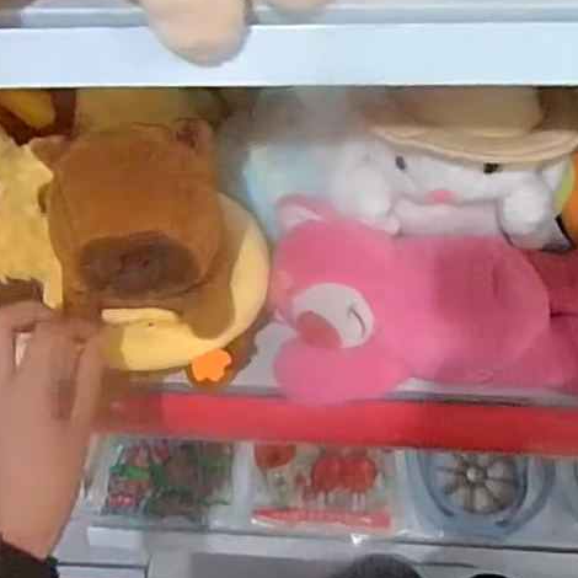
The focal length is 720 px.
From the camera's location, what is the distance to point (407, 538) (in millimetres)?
791

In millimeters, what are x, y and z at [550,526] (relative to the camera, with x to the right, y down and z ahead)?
(290, 264, 789)

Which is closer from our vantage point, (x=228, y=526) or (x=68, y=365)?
(x=68, y=365)

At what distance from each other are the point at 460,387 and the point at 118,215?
10.80 inches

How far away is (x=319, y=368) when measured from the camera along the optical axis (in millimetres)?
525

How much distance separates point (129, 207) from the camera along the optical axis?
1.378 ft

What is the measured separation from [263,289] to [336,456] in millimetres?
372

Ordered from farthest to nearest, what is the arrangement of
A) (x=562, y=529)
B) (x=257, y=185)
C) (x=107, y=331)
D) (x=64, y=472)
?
(x=562, y=529)
(x=257, y=185)
(x=107, y=331)
(x=64, y=472)

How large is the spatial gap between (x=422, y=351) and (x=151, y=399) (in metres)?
0.22

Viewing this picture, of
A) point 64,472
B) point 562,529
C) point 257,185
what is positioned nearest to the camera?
point 64,472

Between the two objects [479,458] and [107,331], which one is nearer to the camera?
[107,331]

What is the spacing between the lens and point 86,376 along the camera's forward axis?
17.60 inches

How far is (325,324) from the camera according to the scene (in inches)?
20.31

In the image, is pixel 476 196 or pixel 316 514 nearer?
pixel 476 196

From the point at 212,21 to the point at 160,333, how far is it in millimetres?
244

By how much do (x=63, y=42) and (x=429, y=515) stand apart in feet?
2.05

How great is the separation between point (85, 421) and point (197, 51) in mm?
235

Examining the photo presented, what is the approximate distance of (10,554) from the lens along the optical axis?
407mm

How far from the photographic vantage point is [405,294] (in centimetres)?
52.1

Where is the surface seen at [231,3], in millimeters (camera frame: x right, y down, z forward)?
(-26, -129, 322)

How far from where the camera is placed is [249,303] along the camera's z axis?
517 mm

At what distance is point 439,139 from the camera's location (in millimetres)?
480

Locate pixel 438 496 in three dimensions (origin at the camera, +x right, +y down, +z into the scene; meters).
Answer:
(0.171, 0.237, 0.819)
